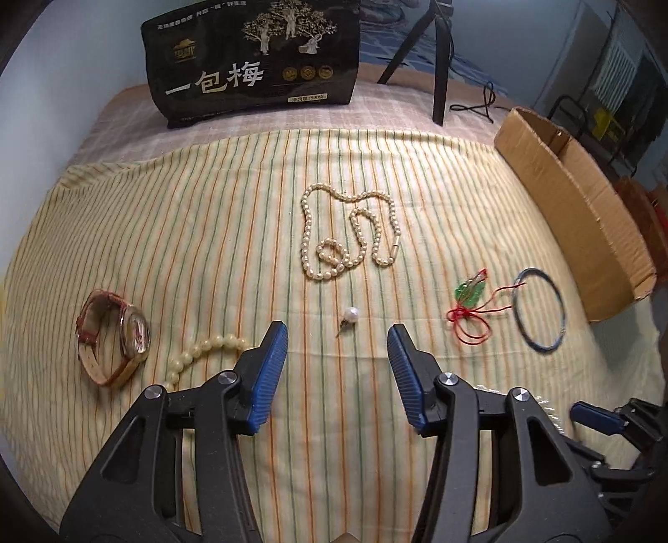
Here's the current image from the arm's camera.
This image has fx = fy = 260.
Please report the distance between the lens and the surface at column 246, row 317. 14 cm.
